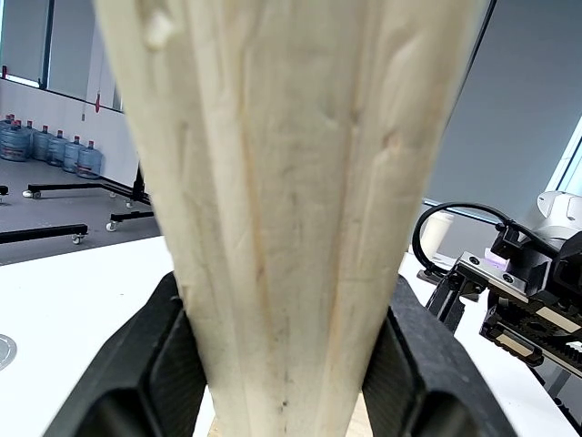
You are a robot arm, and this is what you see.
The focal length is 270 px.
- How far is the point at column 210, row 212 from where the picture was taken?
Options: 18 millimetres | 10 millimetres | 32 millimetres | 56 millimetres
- 56 millimetres
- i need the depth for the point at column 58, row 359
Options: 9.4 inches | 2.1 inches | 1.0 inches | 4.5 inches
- 9.4 inches
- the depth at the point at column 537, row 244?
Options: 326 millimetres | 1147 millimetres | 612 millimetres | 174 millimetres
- 174 millimetres
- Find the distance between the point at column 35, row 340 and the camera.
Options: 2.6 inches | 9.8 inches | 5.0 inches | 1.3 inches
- 9.8 inches
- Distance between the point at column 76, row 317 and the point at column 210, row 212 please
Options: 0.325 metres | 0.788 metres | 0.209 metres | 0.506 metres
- 0.325 metres
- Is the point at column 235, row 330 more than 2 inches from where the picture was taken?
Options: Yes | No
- Yes
